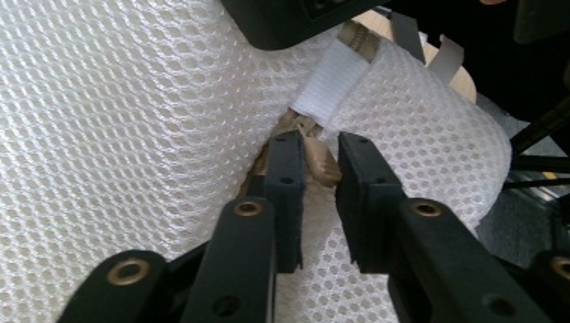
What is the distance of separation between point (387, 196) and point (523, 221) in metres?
1.254

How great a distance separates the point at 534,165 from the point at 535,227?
8.17 inches

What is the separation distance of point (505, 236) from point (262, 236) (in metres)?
1.188

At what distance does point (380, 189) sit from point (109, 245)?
0.283 feet

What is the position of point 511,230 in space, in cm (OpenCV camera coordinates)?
(72.7, 22.0, 101.6)

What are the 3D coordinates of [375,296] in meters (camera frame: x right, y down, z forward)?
(0.033, 0.049, 0.118)

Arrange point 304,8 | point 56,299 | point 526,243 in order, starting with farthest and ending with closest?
point 526,243
point 56,299
point 304,8

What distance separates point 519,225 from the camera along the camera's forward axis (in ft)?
3.387

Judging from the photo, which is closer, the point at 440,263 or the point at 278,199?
the point at 440,263

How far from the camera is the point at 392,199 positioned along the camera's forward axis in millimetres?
73

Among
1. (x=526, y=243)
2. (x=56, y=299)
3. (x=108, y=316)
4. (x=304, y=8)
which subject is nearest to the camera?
(x=108, y=316)

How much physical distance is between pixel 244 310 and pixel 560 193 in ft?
4.842

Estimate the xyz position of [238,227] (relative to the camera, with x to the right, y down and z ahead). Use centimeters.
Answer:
(-0.9, 1.3, 6.4)

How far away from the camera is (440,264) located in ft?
0.172

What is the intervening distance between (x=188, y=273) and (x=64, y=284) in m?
0.064

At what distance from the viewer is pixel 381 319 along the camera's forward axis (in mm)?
117

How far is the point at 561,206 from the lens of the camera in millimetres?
1101

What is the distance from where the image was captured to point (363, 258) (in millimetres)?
75

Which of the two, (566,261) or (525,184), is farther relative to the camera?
(525,184)

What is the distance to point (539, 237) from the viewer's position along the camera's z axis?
103.6 centimetres

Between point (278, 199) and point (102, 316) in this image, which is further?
point (278, 199)

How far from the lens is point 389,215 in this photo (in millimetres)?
73

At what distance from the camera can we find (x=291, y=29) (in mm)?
75
